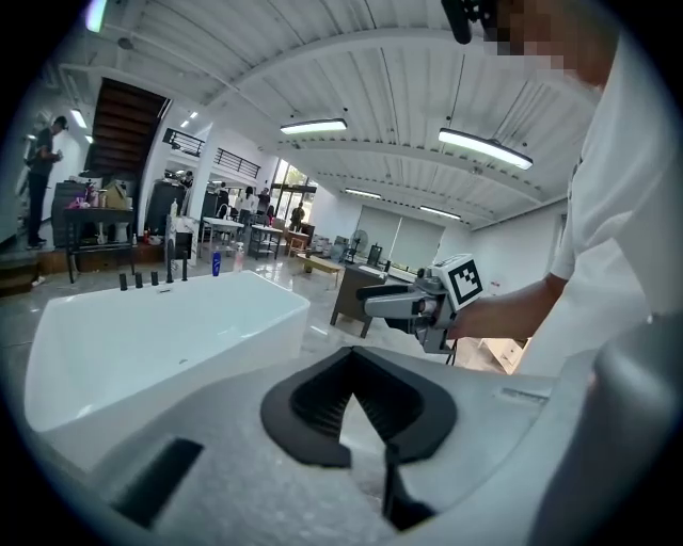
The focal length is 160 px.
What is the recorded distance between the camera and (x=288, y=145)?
315.9 cm

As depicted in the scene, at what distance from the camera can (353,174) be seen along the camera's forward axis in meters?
4.312

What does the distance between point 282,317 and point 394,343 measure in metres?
1.596

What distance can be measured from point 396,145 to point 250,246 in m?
3.900

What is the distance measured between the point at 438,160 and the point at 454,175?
0.771 m

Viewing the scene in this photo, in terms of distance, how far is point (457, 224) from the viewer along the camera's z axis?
174.25 inches

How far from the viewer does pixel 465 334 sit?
23.0 cm

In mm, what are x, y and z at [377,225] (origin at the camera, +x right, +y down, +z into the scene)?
(1015, -1435, 5033)

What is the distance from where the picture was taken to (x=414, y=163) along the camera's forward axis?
2778mm

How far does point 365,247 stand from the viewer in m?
5.287

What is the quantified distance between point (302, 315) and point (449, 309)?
1.018m

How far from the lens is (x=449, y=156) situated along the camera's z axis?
2079 mm

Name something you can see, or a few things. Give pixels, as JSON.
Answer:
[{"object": "black fittings", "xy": [156, 278]}]

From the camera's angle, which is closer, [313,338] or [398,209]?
[313,338]

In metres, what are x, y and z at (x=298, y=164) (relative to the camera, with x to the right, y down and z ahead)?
(-1.351, -3.019, 4.049)

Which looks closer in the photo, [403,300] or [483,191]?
[403,300]

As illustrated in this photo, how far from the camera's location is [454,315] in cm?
21.0

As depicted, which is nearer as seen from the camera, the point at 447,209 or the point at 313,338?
the point at 313,338
